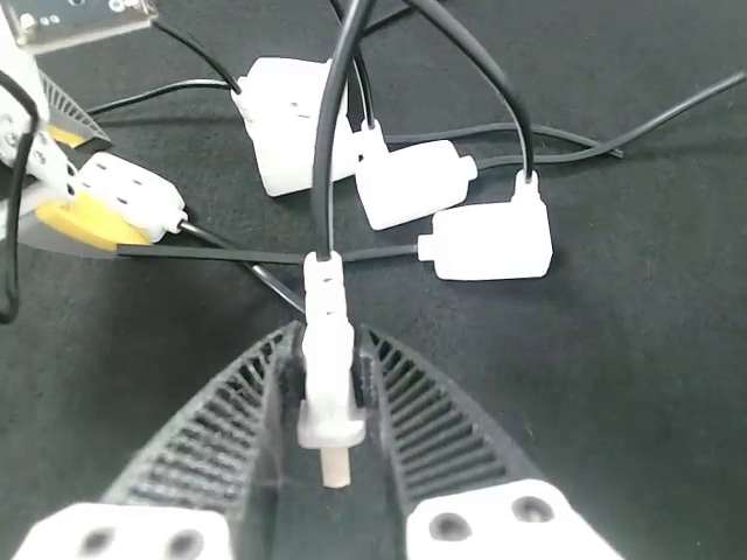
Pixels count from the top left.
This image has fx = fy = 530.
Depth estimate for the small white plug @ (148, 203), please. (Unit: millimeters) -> That's 257 millimeters.
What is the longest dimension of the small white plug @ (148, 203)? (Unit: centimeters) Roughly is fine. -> 6 centimeters end to end.
